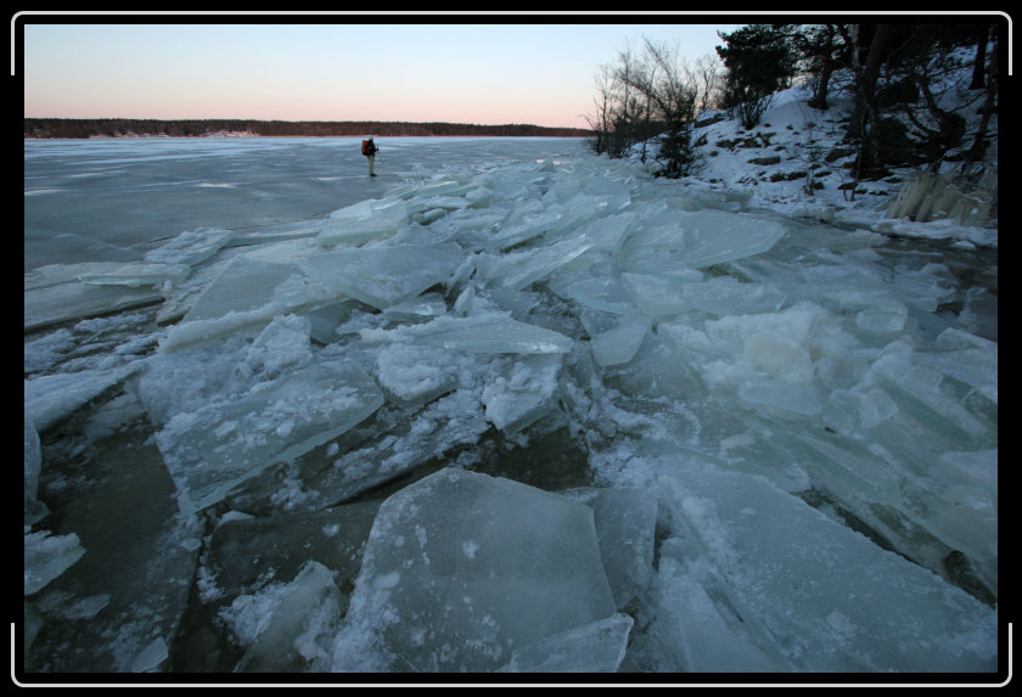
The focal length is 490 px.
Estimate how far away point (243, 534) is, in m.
2.15
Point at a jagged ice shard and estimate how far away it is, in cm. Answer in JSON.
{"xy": [472, 575], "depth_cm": 184.4}
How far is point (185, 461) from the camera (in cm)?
236.0
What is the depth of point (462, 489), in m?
2.09
